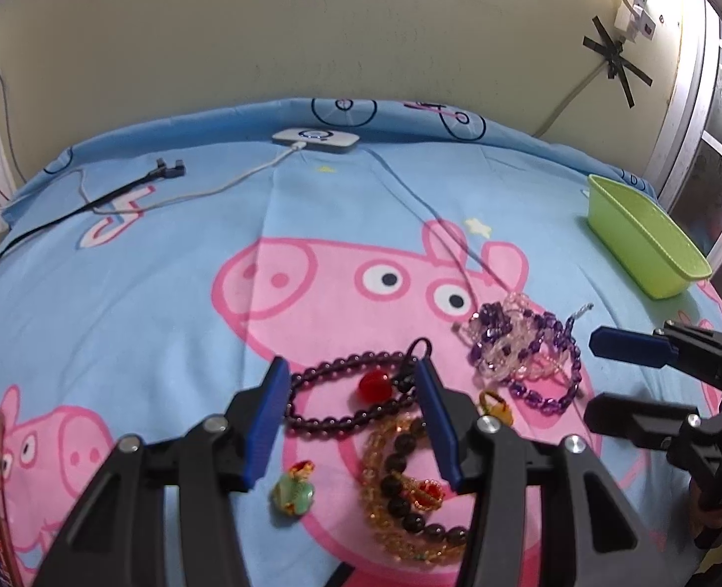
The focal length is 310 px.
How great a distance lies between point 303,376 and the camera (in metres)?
0.14

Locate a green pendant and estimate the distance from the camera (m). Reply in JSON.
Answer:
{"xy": [292, 497], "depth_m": 0.093}

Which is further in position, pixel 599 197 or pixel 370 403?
pixel 599 197

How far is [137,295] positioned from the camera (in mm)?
157

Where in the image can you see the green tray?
(645, 248)

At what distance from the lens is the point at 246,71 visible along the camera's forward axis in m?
0.29

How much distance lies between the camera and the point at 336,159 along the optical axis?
30.0 cm

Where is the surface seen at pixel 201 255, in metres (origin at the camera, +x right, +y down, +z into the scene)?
(-0.107, -0.026, 0.186)

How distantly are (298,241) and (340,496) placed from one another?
158 mm

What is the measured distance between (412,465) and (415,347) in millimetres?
61

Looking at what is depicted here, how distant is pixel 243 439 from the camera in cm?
7.0

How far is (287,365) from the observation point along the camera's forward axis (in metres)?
0.11

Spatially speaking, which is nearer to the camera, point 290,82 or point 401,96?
point 290,82

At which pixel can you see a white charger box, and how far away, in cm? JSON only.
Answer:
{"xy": [316, 139], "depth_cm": 31.3}

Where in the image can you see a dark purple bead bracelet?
(327, 420)

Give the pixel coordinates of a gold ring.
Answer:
(496,407)

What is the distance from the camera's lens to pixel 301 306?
16.7cm

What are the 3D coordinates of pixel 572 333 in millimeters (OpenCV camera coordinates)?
(143, 27, 170)

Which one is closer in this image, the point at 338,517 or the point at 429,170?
the point at 338,517

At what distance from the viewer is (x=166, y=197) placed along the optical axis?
23.6 centimetres

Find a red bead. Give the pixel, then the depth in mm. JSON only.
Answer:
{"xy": [372, 385], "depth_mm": 131}

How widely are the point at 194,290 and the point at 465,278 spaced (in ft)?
0.56

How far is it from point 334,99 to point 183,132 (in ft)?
0.65
